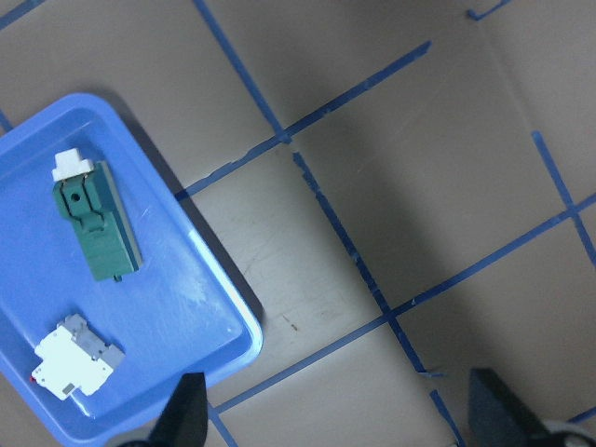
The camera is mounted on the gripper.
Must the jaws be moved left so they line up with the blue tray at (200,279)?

yes

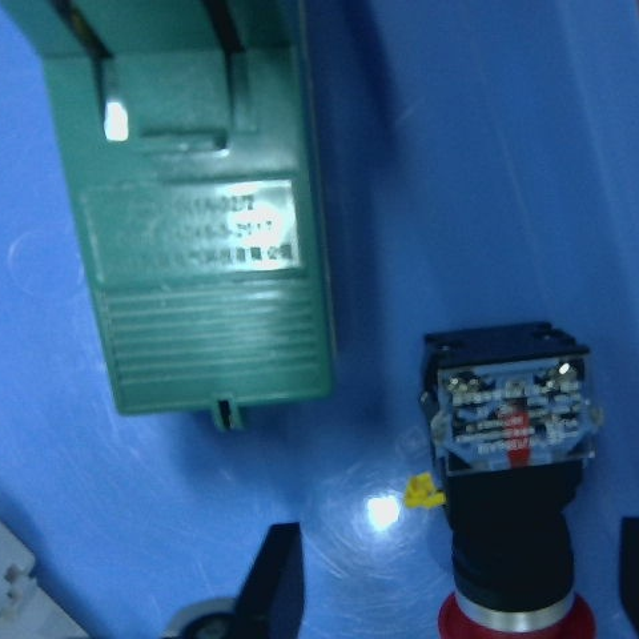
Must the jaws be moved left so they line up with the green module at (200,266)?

yes

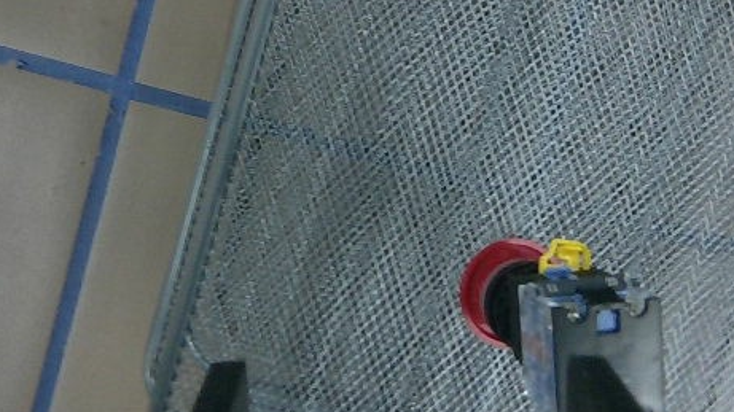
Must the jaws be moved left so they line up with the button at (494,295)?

no

